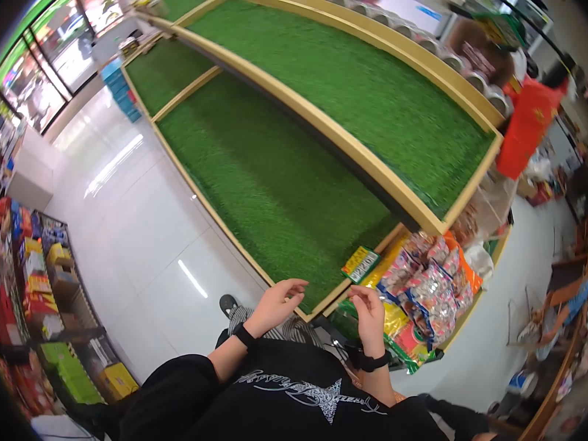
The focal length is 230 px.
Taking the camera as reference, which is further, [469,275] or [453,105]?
[469,275]

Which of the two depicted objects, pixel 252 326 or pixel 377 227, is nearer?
pixel 252 326

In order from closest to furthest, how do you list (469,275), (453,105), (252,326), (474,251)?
(252,326) → (453,105) → (469,275) → (474,251)

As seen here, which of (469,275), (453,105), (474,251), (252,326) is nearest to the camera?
(252,326)

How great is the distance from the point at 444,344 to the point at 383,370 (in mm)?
564

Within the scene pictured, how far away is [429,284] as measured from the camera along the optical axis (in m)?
0.504

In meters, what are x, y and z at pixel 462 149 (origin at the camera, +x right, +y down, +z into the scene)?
(0.380, -0.160, 0.386)

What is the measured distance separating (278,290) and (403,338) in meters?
0.440

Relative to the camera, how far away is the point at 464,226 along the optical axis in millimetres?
634

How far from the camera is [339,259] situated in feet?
2.499

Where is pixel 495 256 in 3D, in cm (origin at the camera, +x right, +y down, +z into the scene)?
(104.4, 19.5, 80.8)

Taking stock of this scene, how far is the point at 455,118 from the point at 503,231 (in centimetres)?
90.0

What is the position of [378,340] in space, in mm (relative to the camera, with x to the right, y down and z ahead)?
(153, 224, 353)

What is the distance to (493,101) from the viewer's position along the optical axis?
38.0 cm

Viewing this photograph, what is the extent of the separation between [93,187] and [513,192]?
5.971 meters

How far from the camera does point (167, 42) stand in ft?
3.893

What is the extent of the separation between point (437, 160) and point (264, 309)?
1.501 feet

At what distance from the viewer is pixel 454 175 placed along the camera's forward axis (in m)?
0.387

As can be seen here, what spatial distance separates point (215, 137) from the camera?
2.983 feet

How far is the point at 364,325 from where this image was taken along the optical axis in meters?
0.363

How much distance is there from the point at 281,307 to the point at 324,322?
38.6cm

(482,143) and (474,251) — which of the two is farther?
(474,251)

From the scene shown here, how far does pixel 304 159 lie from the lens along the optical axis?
86.1 centimetres
